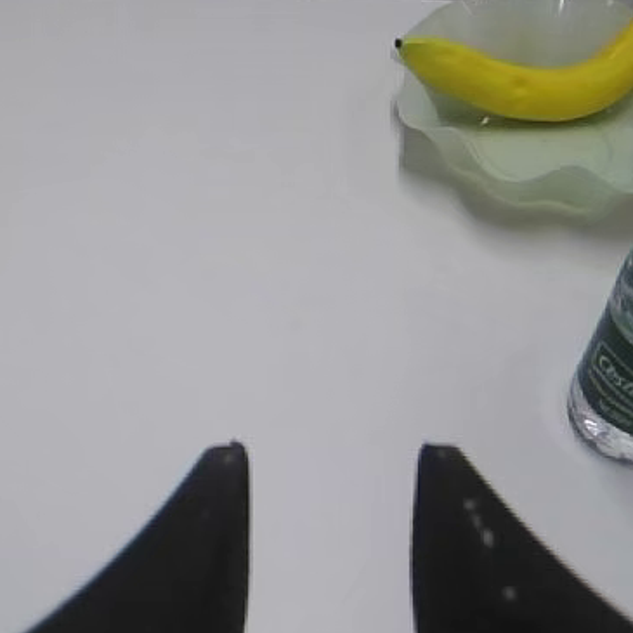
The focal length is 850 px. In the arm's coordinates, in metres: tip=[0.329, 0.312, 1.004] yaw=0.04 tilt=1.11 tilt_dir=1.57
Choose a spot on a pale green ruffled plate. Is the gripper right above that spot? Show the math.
Pale green ruffled plate: at (571, 179)
Going straight down, the gripper lands: below the picture
Gap right in the picture ≈ 0.157 m
Gap up in the picture ≈ 0.314 m
Picture right, in the arm's axes = (cos(yaw), sin(yaw)) = (cos(0.04), sin(0.04)) = (0.999, 0.040)
Picture up, in the arm's axes = (-sin(yaw), cos(yaw)) = (-0.040, 0.999)
Move = gap right * picture right + gap up * picture up = 0.157 * (0.999, 0.040) + 0.314 * (-0.040, 0.999) = (0.144, 0.320) m
New position = tip + move = (0.329, 0.312) + (0.144, 0.320) = (0.473, 0.632) m
Length of the move = sqrt(0.144^2 + 0.320^2) = 0.351 m
Lined up (within 0.02 m)? 0.351 >= 0.02, so no
